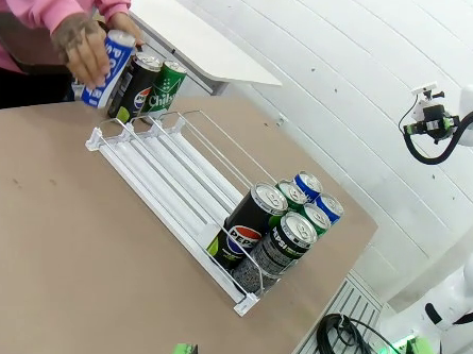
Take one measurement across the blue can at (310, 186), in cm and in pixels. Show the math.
Physical size ≈ 5.1 cm
Edge pixels: (300, 172), (317, 196)
Size in pixels = √((317 - 300)² + (196 - 172)²) = 29 px
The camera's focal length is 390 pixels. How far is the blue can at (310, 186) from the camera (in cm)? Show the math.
Depth = focal length · physical size / size in pixels = 390 · 5.1 / 29 = 68.6 cm
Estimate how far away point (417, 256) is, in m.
1.927
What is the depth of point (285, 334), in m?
0.572
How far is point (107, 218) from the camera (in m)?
0.521
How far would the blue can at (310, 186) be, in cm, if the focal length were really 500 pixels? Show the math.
Depth = focal length · physical size / size in pixels = 500 · 5.1 / 29 = 87.9 cm
